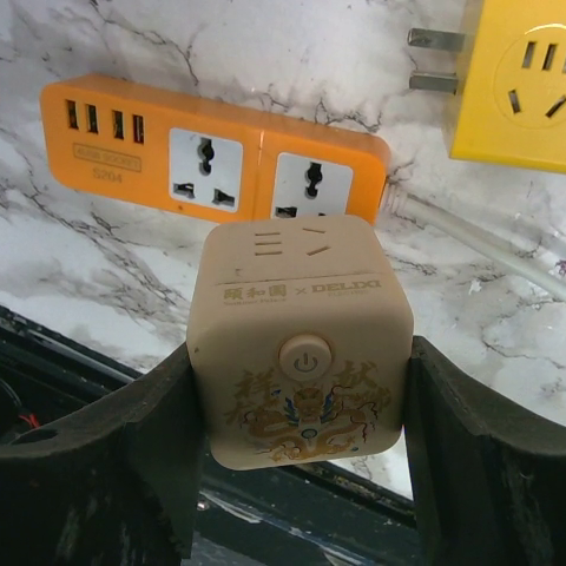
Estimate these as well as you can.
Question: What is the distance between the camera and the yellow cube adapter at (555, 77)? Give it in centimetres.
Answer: The depth is 14.6 cm.

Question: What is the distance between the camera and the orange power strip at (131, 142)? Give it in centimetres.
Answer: The depth is 20.9 cm.

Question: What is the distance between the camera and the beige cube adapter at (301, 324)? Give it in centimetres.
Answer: The depth is 11.0 cm.

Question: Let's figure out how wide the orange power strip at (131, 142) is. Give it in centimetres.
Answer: I'd put it at 5.4 cm.

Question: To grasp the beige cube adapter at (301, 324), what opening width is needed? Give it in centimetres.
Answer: 5.5 cm, roughly.

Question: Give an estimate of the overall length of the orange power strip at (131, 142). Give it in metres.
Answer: Estimated 0.158 m.

